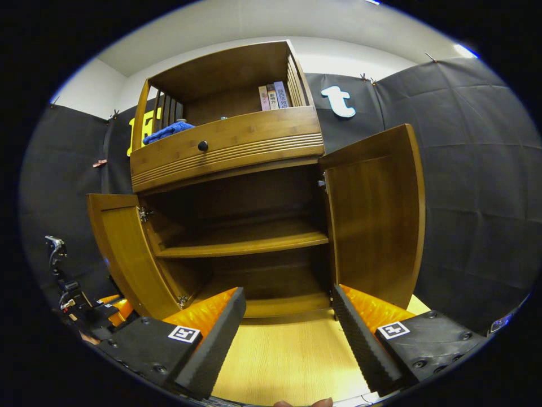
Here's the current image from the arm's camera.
Going straight from the small dark knob seen at 202,145 to point 329,325 covers 73.5 centimeters.
The camera sees the small dark knob seen at 202,145 at a depth of 39.0 centimeters.
The z-distance from the camera to point 132,191 is 43.2 centimeters.
Relative to the camera, the drawer seen at 227,147 sits at a depth of 40.6 centimeters.
Relative to the camera, the blue cloth seen at 167,131 sits at a depth of 44.6 centimeters.
Between point 329,325 and point 378,165, the greater distance from the camera belongs to point 329,325.
Point 184,202 is farther from the camera than point 253,339 by 30.6 centimeters.
Point 349,105 appears at a camera distance of 87.8 centimeters.
